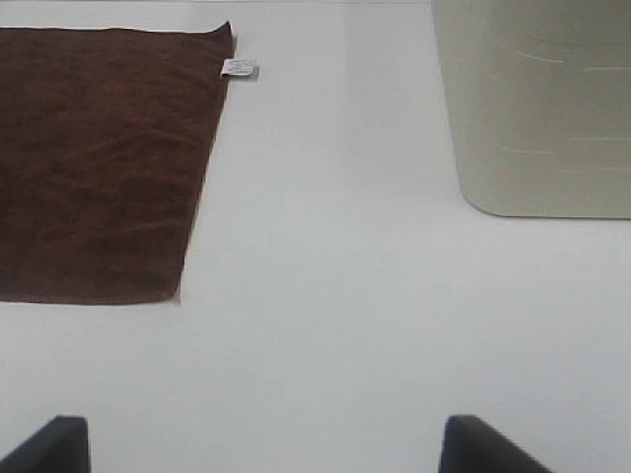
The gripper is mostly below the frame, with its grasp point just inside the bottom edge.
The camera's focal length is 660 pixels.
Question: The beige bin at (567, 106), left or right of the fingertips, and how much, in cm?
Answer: right by 18.1 cm

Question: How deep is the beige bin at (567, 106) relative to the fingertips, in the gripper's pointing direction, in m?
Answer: ~0.291 m

